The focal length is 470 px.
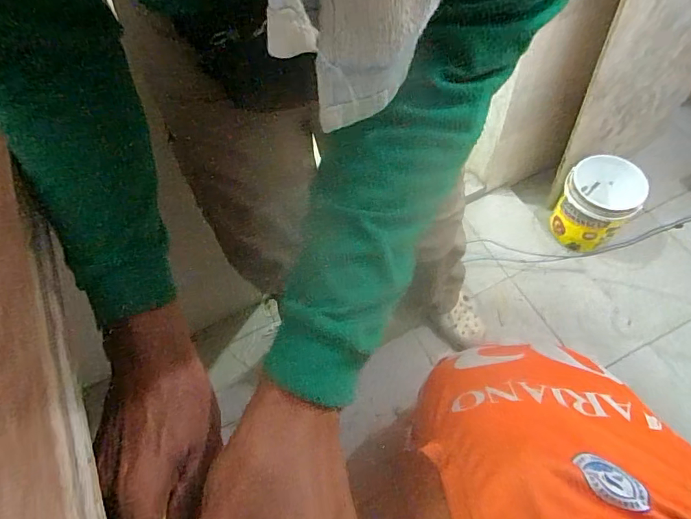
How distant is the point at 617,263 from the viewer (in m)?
1.264

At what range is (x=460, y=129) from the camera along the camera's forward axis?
0.869ft

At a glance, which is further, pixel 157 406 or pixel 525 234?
pixel 525 234

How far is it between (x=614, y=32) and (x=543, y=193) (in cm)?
47.8

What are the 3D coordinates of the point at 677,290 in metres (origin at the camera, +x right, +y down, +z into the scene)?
(0.874, 0.081, 1.234)

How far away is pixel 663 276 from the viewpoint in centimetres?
124.2

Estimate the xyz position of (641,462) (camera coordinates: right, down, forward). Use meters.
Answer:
(0.292, 0.201, 0.462)

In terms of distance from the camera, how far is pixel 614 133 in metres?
1.258

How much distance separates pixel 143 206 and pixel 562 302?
3.730ft

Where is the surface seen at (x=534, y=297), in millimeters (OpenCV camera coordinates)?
(496, 100, 1230)

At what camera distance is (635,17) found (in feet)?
3.040

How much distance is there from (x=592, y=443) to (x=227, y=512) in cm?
39.4

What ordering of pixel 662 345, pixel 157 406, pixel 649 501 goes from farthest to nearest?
1. pixel 662 345
2. pixel 649 501
3. pixel 157 406

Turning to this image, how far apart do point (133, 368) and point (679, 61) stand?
1.419 m

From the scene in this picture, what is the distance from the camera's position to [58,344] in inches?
10.97

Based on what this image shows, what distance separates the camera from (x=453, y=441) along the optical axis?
0.492 m

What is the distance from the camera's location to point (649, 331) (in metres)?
1.172

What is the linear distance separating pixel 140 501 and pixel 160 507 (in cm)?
1.3

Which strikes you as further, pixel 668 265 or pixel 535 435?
pixel 668 265

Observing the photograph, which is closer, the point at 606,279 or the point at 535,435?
the point at 535,435

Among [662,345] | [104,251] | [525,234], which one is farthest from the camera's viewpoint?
[525,234]

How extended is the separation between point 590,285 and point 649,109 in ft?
1.652

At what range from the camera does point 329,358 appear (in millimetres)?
253
